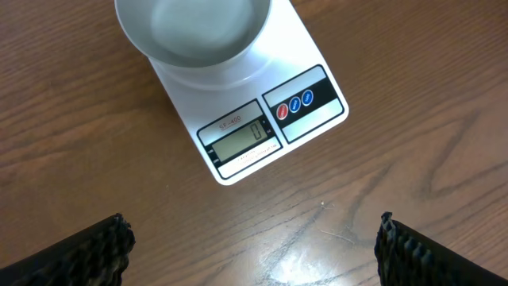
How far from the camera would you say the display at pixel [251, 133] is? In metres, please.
0.251 m
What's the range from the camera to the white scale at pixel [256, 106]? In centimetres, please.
25.0 cm
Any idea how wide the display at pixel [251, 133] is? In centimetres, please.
1.8 cm
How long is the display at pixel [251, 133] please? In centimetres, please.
5.1 cm
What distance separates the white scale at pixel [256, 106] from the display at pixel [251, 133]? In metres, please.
0.027 m
